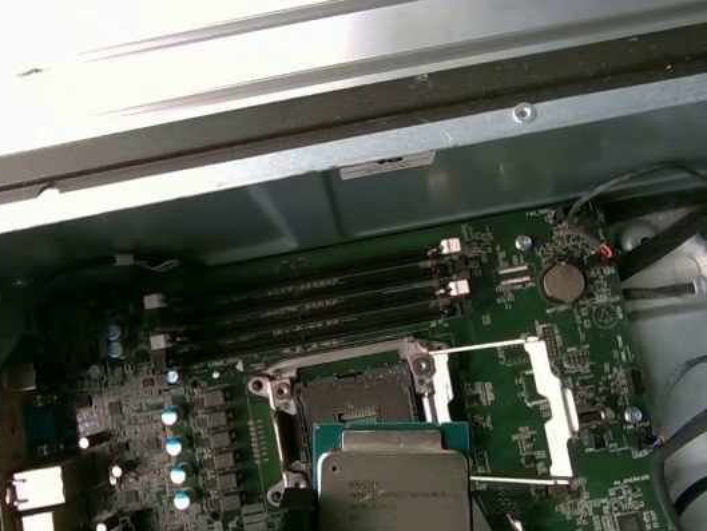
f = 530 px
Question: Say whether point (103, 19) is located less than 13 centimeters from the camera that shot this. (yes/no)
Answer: no

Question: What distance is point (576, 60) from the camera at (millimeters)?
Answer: 126 millimeters

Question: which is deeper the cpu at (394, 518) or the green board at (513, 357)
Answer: the green board

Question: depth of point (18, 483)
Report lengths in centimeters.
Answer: 23.5 centimeters

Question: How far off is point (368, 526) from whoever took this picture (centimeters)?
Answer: 13.9 centimeters

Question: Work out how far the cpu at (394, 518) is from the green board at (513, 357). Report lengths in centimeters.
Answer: 14.6 centimeters

